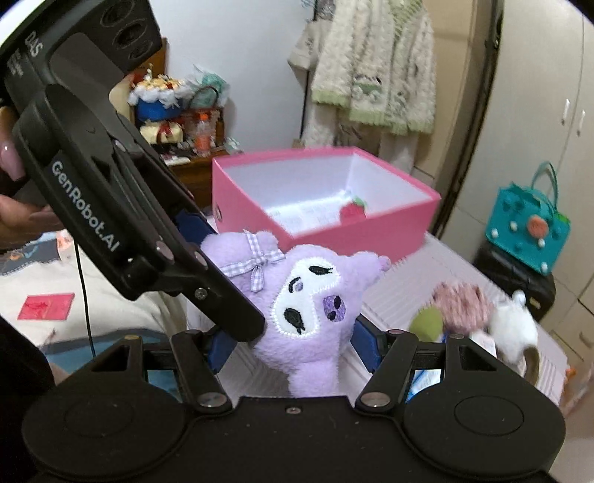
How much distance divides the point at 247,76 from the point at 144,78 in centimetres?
54.2

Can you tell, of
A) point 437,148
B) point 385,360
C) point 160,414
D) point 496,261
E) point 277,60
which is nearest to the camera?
point 160,414

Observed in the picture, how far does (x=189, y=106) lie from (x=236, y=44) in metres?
0.421

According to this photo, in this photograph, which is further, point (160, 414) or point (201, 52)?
point (201, 52)

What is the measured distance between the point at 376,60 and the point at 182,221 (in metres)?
1.005

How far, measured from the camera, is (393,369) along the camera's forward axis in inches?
2.77

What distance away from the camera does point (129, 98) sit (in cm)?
85.9

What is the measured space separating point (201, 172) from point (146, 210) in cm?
106.3

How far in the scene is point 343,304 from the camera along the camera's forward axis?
13.5cm

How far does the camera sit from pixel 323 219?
0.477 metres

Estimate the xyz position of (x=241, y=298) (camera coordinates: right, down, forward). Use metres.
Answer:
(-0.020, 0.016, 0.109)

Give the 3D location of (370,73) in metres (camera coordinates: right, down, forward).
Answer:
(0.282, -0.671, 0.807)

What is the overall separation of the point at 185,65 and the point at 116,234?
1391 mm

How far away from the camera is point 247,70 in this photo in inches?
46.58

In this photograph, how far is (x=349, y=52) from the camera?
74.1cm

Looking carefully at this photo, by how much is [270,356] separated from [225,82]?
1.332 m

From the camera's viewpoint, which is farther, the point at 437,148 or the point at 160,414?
the point at 437,148

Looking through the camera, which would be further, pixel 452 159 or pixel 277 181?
pixel 452 159

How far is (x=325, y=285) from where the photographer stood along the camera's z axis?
0.136 metres

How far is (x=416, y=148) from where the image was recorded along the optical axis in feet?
3.856

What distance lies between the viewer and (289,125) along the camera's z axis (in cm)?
150.2

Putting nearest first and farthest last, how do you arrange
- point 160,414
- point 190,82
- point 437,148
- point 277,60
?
1. point 160,414
2. point 190,82
3. point 437,148
4. point 277,60

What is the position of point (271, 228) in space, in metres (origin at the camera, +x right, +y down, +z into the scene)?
(-0.019, -0.028, 0.262)
